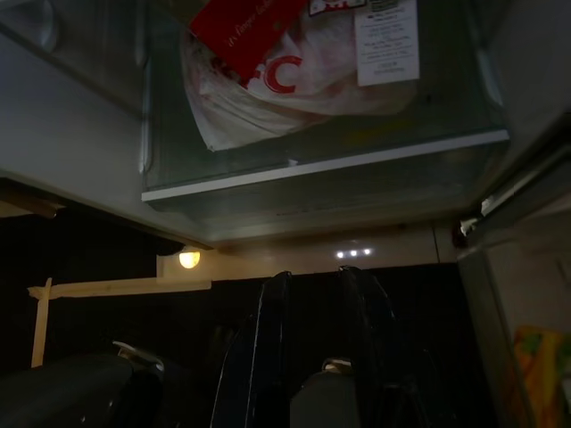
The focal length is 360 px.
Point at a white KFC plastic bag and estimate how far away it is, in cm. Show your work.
Location: (304, 85)
Edges: (289, 29), (308, 126)
Size in pixels = √((308 - 289)² + (126 - 29)²) = 99 px
True size ≈ 7.1 cm
Depth = focal length · true size / size in pixels = 360 · 7.1 / 99 = 25.8 cm
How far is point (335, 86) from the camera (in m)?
0.250
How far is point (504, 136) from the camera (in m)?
0.281
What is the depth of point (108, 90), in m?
0.319
